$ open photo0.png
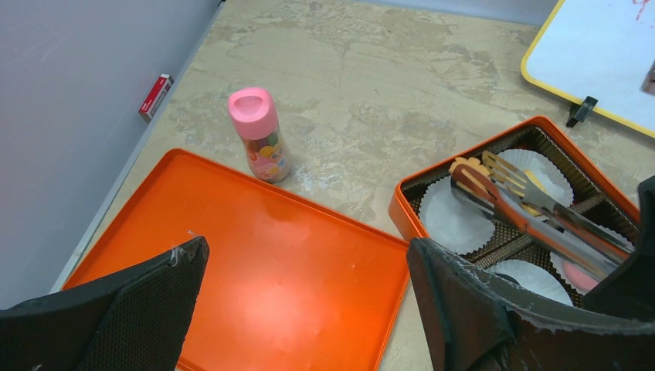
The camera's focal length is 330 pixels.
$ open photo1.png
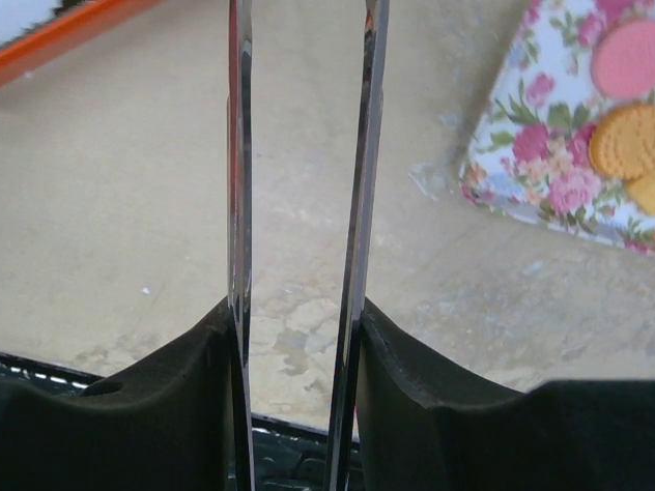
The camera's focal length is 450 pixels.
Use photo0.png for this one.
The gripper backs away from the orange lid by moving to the right.
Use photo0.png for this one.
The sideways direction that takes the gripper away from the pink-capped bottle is right.
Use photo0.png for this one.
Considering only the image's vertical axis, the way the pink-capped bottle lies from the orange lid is up.
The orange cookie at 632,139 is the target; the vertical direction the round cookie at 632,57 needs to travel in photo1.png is down.
